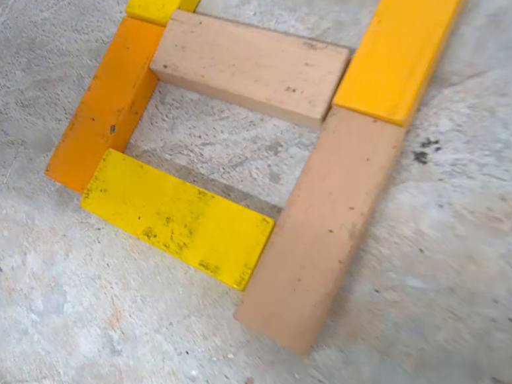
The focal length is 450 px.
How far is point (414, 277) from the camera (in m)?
0.17
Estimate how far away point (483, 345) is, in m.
0.16
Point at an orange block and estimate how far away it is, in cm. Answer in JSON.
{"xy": [115, 100], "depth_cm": 22.8}
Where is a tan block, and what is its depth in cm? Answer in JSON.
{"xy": [274, 73], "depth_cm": 19.8}
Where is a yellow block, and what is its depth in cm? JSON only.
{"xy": [181, 219], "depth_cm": 19.7}
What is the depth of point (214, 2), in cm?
23.9
